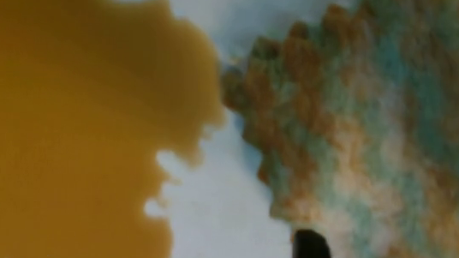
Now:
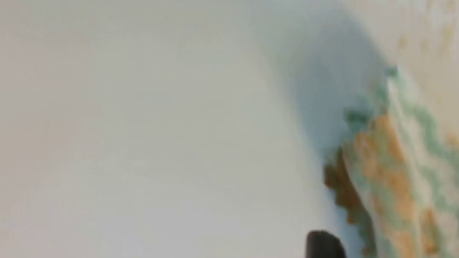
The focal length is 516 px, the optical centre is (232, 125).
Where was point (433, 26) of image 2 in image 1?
out of view
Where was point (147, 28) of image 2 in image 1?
out of view
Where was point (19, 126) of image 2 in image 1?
out of view
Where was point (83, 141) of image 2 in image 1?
out of view
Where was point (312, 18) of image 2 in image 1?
out of view
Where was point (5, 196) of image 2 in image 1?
out of view
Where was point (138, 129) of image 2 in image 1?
out of view
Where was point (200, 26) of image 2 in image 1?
out of view
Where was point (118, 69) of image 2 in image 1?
out of view
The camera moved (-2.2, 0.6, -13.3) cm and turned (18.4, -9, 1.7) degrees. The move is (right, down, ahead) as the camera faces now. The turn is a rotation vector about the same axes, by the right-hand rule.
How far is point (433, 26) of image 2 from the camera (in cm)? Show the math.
Match in image 1: out of view, so can't triangulate
Depth by eye ≈ 27.5 cm
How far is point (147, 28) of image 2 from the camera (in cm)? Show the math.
Match in image 1: out of view, so can't triangulate
Depth by eye ≈ 29.3 cm
